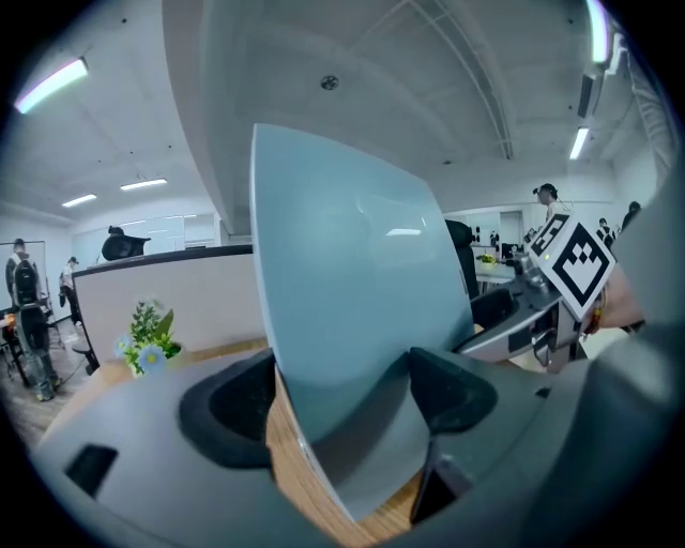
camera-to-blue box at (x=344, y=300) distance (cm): 7.9
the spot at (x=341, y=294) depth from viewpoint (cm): 8.0
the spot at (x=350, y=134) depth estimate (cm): 267.3
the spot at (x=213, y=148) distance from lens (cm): 129.4
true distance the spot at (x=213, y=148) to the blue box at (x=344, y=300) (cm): 242.4
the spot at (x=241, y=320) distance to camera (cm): 37.1
